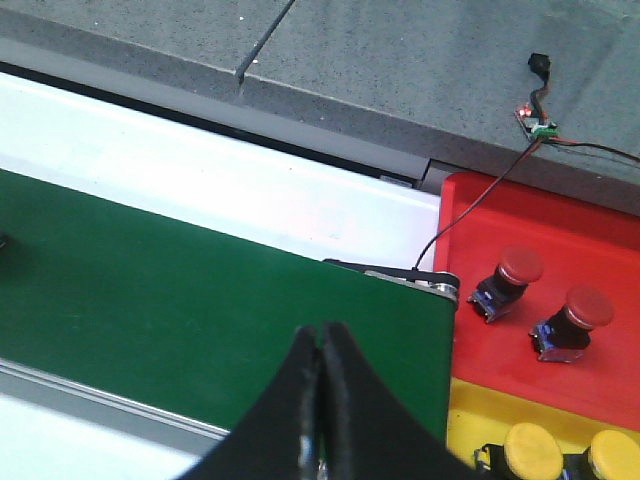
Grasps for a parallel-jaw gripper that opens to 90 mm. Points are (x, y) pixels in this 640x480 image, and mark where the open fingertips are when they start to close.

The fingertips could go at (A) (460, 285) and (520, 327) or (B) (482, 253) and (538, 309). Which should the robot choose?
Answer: B

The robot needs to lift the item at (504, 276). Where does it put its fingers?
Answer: [[479, 262], [538, 300]]

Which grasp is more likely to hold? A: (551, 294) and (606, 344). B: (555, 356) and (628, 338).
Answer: A

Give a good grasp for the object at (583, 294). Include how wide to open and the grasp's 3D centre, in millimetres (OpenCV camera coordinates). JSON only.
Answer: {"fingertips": [[543, 297], [604, 348]], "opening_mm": 60, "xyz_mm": [219, 80, 424]}

